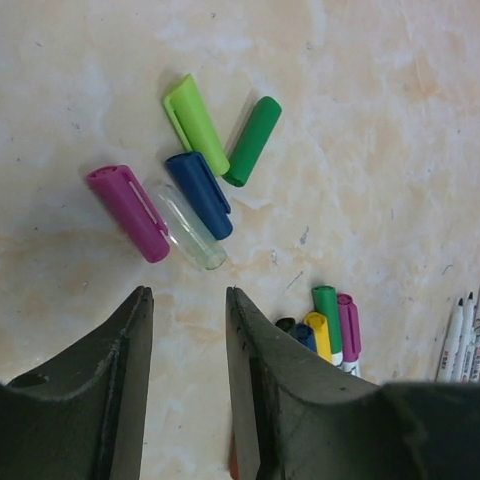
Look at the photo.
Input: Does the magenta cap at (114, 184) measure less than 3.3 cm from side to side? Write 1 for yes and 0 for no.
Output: 1
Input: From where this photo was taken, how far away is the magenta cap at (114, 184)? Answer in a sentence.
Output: Seen from the camera, the magenta cap at (114, 184) lies at a depth of 15.2 cm.
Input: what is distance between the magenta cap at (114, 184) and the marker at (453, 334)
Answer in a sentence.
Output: The Euclidean distance from the magenta cap at (114, 184) to the marker at (453, 334) measures 33.2 cm.
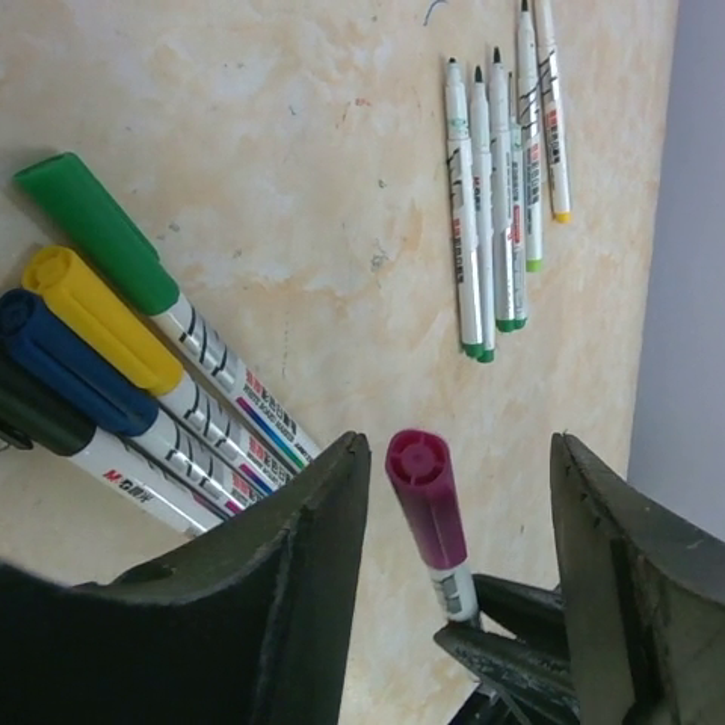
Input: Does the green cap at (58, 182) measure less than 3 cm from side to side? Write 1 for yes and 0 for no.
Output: 1
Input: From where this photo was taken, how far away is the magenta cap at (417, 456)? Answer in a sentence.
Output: Seen from the camera, the magenta cap at (417, 456) lies at a depth of 12.0 cm.
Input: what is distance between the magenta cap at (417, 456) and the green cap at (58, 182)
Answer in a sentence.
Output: The Euclidean distance from the magenta cap at (417, 456) to the green cap at (58, 182) measures 9.1 cm.
